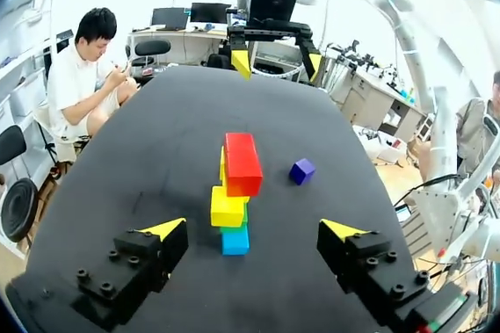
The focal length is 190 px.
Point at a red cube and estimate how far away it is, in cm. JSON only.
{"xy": [244, 174], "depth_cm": 15.8}
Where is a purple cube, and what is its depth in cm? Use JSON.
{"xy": [302, 170], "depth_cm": 30.9}
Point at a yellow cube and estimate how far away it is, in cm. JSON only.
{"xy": [227, 209], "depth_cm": 16.5}
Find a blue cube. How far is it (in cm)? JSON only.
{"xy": [235, 242], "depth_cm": 19.7}
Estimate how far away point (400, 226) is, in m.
0.28
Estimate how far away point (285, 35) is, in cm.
25.3
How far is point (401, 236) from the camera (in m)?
0.26
